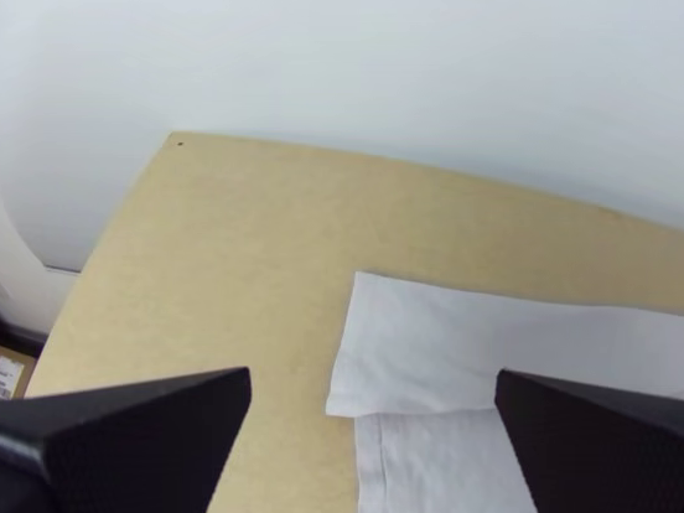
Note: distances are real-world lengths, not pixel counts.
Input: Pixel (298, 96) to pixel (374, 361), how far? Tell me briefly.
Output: The 3D distance between pixel (298, 96) and pixel (374, 361) comes to 32.3 centimetres.
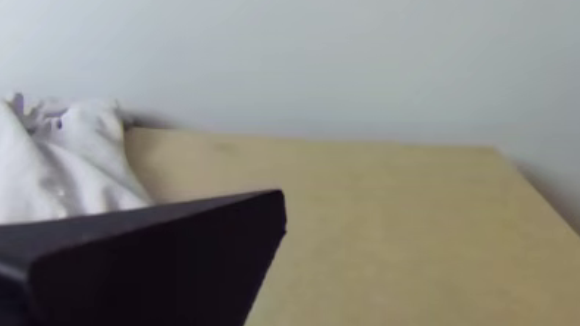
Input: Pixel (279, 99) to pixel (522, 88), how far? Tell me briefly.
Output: The 3D distance between pixel (279, 99) and pixel (522, 88) comes to 31.0 centimetres.
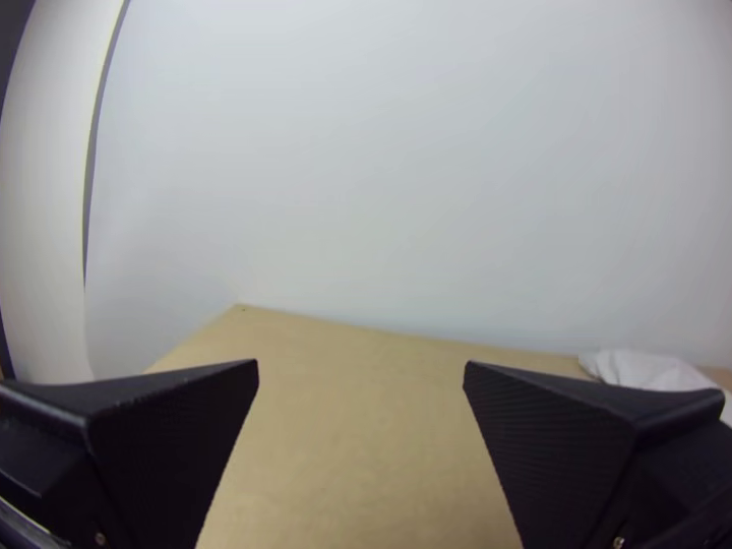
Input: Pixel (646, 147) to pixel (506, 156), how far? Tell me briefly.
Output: The 3D distance between pixel (646, 147) and pixel (506, 156) comes to 33.6 centimetres.
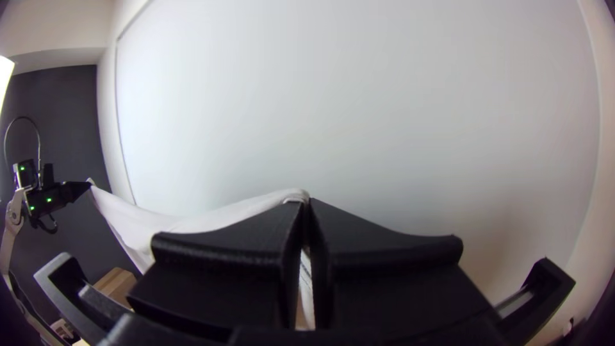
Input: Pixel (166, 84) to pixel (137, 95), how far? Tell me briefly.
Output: The 3D distance between pixel (166, 84) and pixel (137, 95) comes to 26.3 centimetres.
